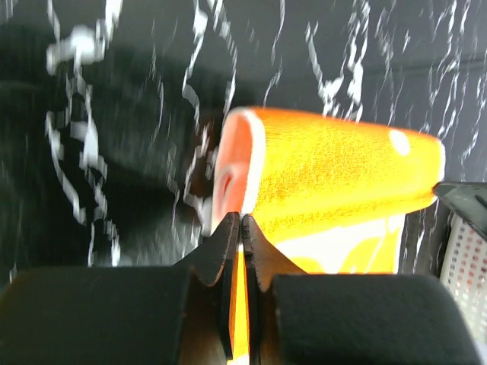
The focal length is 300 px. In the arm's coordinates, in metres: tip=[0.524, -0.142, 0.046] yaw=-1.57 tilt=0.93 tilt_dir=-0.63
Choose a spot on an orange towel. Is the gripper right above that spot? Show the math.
Orange towel: pixel (329, 186)
Going straight down, the gripper lands at: (240, 223)
Gap right in the picture ~ 0.070 m
Gap up in the picture ~ 0.013 m
Picture right, in the arm's axes = (cos(yaw), sin(yaw)) = (cos(-1.57), sin(-1.57)) = (0.001, -1.000)
Picture up, in the arm's axes = (-sin(yaw), cos(yaw)) = (1.000, 0.001)
Move = gap right * picture right + gap up * picture up = 0.070 * (0.001, -1.000) + 0.013 * (1.000, 0.001) = (0.013, -0.070) m
Target = tip + move = (0.524, -0.142) + (0.013, -0.070) = (0.537, -0.212) m
Distance to move = sqrt(0.013**2 + (-0.070)**2) = 0.071 m
Lined up (within 0.02 m)? 0.071 >= 0.02, so no
